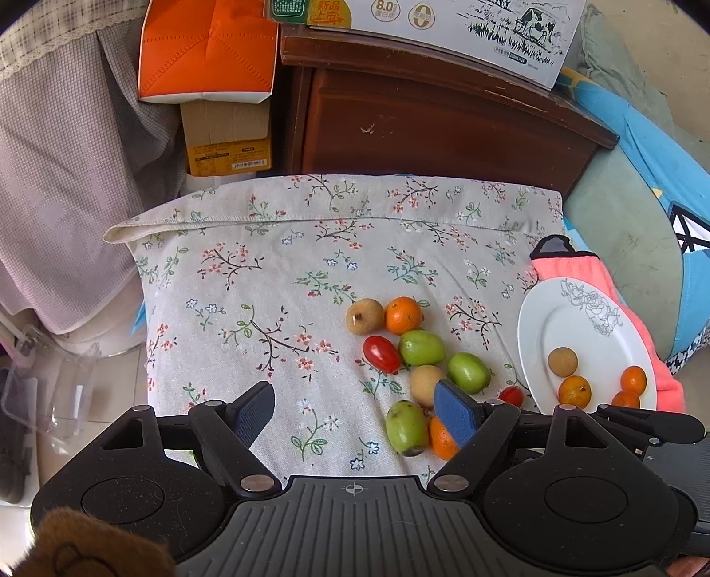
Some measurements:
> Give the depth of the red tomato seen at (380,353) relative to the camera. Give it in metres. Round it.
The red tomato seen at (380,353) sits about 0.23 metres away.
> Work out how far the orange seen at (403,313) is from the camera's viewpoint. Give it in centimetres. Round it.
Approximately 25 centimetres.
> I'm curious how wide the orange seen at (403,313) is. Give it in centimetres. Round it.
Maybe 3 centimetres.
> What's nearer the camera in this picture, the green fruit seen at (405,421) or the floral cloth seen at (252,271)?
I'd say the green fruit.
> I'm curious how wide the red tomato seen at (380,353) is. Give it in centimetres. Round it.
I'd estimate 2 centimetres.
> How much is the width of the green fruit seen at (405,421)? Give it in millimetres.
I'd say 26 millimetres.
